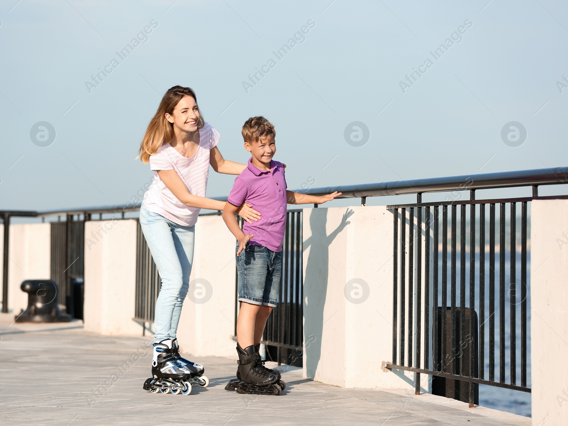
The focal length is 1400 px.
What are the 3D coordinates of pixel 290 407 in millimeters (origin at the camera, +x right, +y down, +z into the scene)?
(36, 1100, 7942)

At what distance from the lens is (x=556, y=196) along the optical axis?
652cm

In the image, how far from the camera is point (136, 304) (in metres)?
17.4

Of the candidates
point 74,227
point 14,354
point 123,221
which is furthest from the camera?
point 74,227

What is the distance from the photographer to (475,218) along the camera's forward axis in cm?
809

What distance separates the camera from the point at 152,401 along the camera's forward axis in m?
8.19

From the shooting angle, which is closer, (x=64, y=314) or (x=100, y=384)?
(x=100, y=384)

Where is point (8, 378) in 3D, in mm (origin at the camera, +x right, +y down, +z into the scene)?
(-1977, 1185, 10055)

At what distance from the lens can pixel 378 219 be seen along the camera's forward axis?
944 cm

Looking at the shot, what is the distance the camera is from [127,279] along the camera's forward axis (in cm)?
1776

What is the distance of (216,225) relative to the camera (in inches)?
527

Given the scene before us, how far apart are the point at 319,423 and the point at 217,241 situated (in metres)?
6.47

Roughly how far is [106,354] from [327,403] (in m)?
5.27

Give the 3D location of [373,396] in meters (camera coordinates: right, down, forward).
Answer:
(0.56, 1.15, 8.77)

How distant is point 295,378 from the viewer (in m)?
10.3

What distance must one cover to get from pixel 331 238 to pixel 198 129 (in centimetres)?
128

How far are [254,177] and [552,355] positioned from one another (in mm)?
2833

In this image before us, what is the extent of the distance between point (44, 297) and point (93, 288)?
1839 millimetres

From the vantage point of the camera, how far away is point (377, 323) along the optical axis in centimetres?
939

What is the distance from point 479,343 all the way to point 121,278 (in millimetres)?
9956

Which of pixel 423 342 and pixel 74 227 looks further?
pixel 74 227

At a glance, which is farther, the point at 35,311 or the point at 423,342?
the point at 35,311

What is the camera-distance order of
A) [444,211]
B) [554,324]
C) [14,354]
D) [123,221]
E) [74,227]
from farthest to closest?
[74,227] > [123,221] > [14,354] > [444,211] > [554,324]
